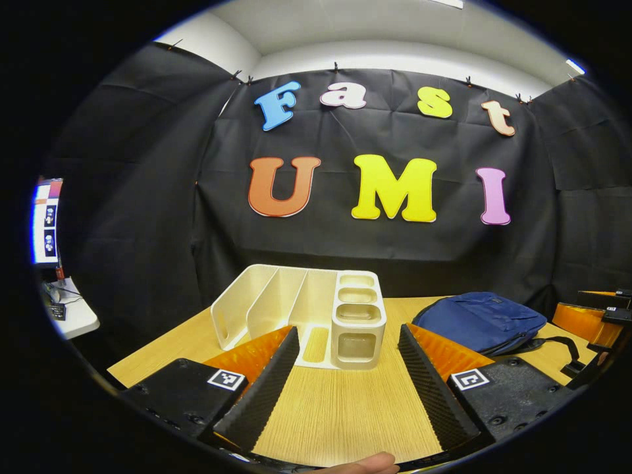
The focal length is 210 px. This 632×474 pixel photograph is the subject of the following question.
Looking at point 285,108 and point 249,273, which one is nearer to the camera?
point 249,273

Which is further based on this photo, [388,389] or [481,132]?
[481,132]

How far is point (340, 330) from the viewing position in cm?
34.2

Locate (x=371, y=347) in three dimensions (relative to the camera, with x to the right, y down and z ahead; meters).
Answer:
(0.099, 0.249, 0.351)

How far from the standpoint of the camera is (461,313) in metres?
0.43

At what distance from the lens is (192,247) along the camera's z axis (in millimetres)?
864

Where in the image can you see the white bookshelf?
(289,310)

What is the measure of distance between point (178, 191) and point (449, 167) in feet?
3.94

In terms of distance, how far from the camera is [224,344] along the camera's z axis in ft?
1.39

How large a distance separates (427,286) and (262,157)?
95.7cm

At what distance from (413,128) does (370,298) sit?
840mm

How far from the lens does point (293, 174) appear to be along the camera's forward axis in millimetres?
841

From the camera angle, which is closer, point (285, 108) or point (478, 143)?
point (478, 143)

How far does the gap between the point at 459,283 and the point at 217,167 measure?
4.090ft

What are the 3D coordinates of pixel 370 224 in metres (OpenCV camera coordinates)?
(0.214, -0.055, 0.804)

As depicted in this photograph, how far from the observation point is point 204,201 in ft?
2.87

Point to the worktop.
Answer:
(343, 415)

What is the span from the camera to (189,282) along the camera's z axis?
2.733ft

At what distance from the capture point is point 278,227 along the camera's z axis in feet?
2.75
